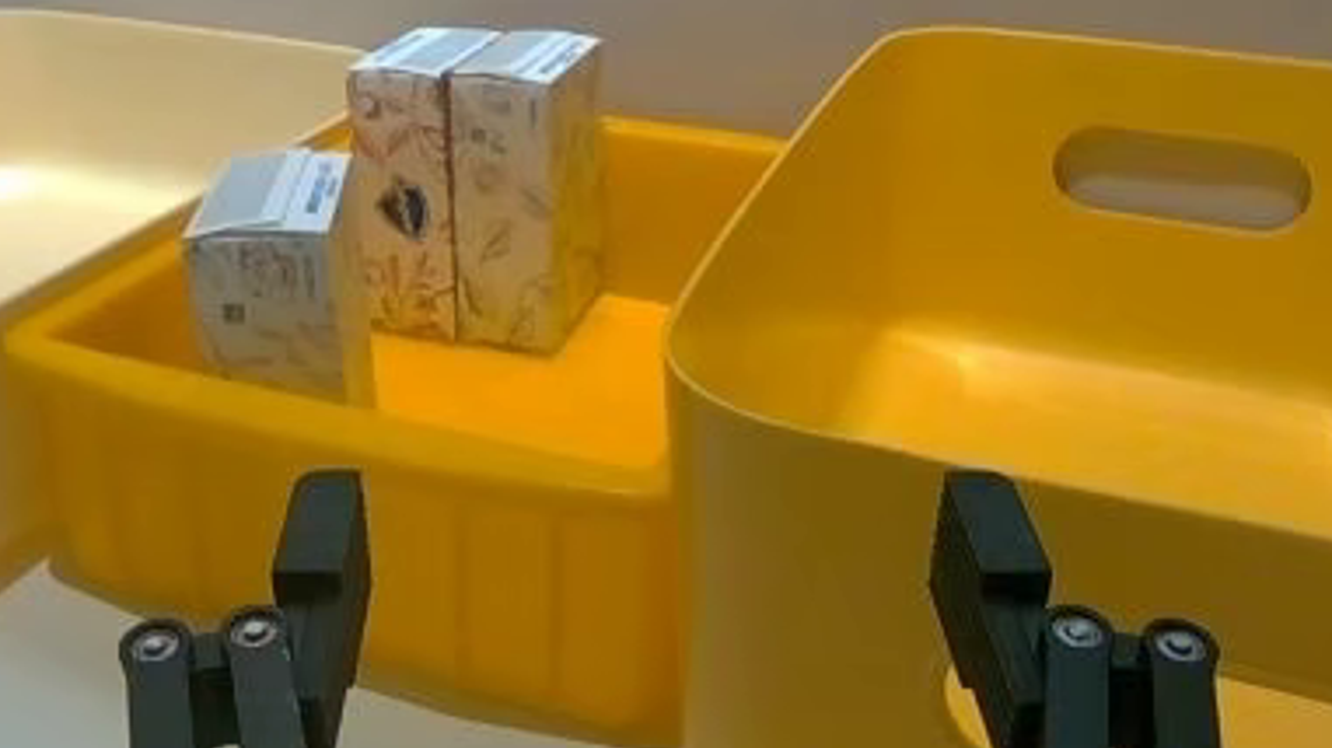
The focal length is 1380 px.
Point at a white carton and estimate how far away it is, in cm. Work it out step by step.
Pixel: (522, 99)
Opposite edges: (523, 32), (530, 347)
Apparent size = √((530 - 523)² + (347 - 32)²) = 315 px
Real size ≈ 10.7 cm
Depth = focal length × real size / apparent size = 1380 × 10.7 / 315 = 46.9 cm
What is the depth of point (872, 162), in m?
0.449
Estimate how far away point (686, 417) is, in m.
0.234
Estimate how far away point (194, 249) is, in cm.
32.0
